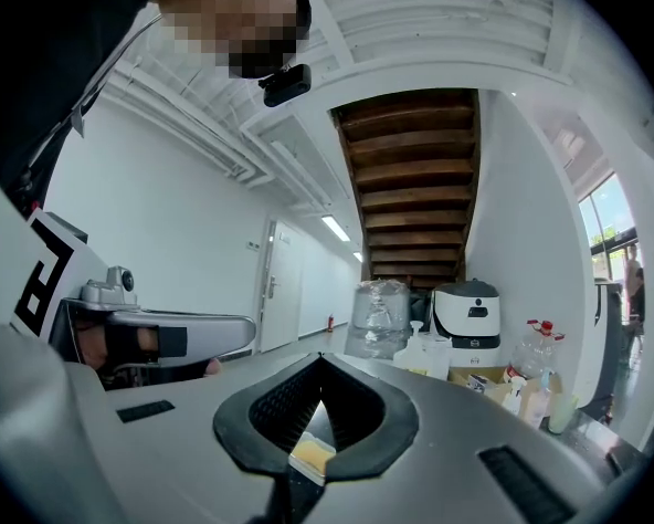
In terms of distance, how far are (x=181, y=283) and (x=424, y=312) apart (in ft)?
8.216

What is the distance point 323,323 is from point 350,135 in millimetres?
3613

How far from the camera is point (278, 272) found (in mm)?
2476

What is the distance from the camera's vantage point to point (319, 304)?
3665 millimetres

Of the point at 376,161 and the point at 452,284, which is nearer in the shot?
the point at 452,284

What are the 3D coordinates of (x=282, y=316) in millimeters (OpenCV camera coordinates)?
(-713, 871, 2521)

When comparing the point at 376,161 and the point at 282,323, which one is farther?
the point at 282,323

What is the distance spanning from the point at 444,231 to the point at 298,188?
1968mm

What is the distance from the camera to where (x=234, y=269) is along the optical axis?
1.838 meters

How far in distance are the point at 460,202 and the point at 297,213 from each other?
2420 millimetres

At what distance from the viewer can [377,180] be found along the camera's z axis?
1.541 meters

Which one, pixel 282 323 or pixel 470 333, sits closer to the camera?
pixel 470 333

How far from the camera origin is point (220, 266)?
1.662 meters

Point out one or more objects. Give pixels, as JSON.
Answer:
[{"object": "soap", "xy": [312, 459]}]

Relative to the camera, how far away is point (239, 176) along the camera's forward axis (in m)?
1.755

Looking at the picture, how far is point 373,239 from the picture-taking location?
6.840ft

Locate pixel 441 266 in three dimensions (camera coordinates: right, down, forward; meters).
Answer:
(1.546, 0.051, 2.018)

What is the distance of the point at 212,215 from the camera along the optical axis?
5.159 feet
